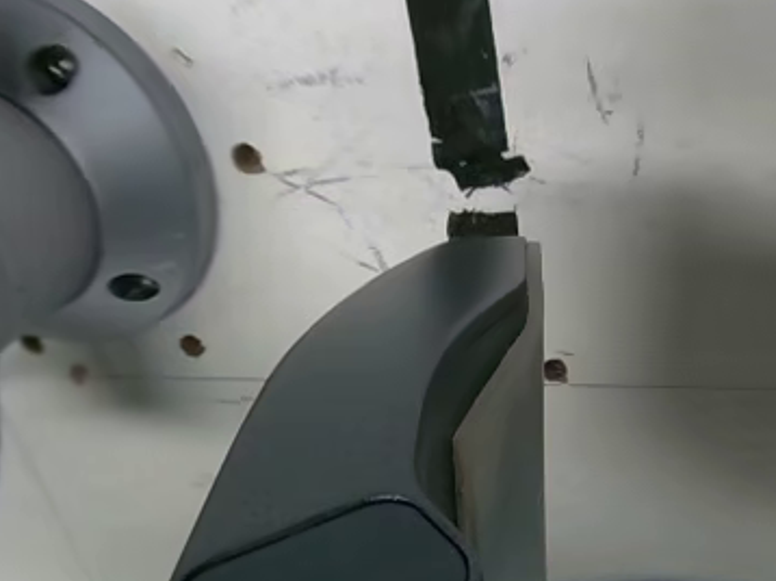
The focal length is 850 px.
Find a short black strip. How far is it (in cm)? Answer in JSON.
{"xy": [458, 126], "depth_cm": 21.6}
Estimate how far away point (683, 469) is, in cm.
26.4
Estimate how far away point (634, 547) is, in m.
0.286
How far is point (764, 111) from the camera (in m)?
0.201
